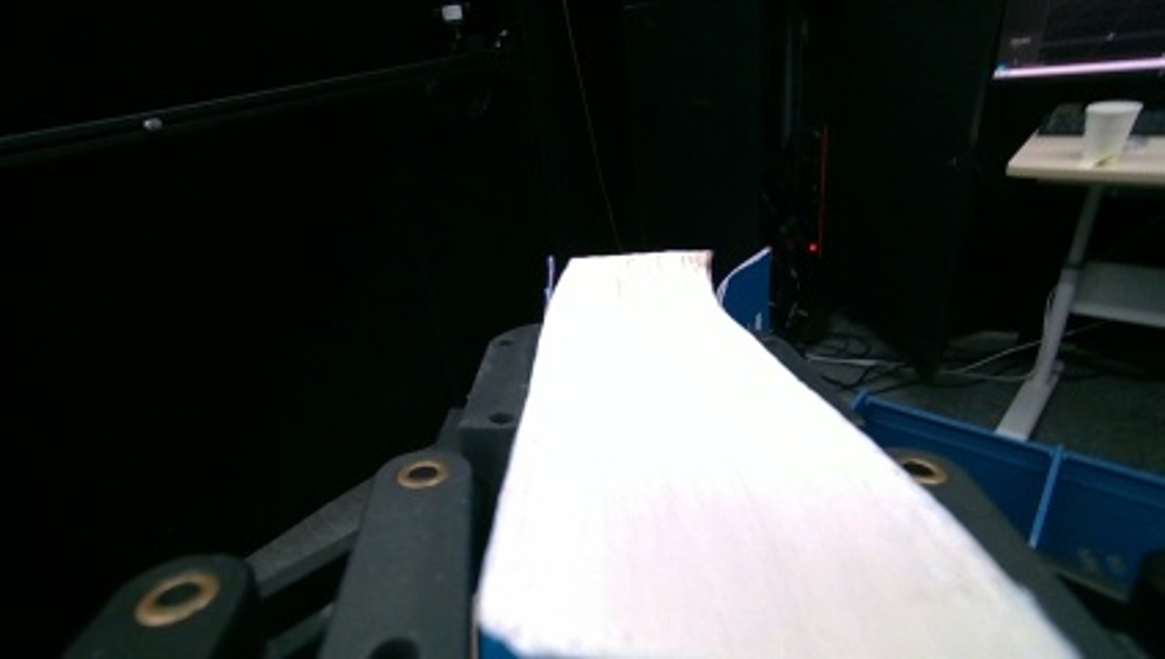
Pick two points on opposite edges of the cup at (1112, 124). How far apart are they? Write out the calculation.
True size: about 11.1 cm
Edges: (1112, 102), (1112, 163)
Size in the image = 163 - 102 = 61 px
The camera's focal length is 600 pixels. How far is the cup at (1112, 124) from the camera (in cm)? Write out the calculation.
Distance = focal length * true size / size in the image = 600 * 11.1 / 61 = 109.2 cm
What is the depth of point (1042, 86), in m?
1.411
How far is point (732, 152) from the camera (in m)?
1.473
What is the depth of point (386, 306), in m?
1.408
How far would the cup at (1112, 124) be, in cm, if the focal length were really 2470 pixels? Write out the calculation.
Distance = focal length * true size / size in the image = 2470 * 11.1 / 61 = 449.5 cm
